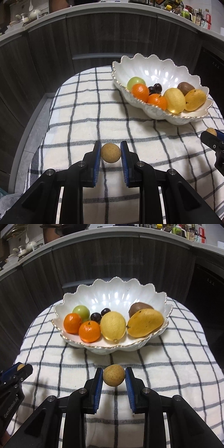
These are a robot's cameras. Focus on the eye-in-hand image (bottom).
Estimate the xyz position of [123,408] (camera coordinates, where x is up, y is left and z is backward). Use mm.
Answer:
(-117, -19, -143)

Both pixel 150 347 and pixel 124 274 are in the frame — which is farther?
pixel 124 274

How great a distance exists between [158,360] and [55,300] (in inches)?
37.19

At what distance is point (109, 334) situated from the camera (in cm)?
20.4

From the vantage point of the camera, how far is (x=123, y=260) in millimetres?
565

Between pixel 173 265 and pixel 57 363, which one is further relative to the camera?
pixel 173 265

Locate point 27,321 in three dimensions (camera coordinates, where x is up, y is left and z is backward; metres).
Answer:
(0.147, 0.796, -0.765)

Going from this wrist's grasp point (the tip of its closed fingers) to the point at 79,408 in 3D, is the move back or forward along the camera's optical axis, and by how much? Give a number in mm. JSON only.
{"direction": "back", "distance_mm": 74}

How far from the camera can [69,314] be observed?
218mm

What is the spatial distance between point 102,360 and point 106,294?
230mm

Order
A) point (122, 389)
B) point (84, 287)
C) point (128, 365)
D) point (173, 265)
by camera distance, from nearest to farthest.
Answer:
point (122, 389) < point (128, 365) < point (84, 287) < point (173, 265)

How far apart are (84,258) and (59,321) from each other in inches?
23.73

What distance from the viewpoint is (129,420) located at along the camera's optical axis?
12.7 cm

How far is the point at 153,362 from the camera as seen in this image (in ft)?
0.647

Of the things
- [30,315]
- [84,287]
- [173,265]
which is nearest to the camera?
[84,287]

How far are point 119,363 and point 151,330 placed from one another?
90 mm

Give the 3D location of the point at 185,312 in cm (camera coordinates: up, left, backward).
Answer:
(8.4, -25.1, -29.9)

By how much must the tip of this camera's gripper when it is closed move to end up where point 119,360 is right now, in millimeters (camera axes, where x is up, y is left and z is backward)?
(-3, -12, -81)

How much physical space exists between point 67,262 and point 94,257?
206mm

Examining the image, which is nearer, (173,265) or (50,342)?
(50,342)

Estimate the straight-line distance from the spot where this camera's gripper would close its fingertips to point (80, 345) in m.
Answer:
0.074

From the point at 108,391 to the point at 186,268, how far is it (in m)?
0.863

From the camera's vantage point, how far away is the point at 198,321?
0.269 meters

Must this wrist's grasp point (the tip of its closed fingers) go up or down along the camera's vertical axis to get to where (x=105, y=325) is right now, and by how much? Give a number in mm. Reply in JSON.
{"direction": "up", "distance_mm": 65}

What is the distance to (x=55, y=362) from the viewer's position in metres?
0.209

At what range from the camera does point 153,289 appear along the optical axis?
0.895 feet

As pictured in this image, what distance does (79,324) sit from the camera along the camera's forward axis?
0.732ft
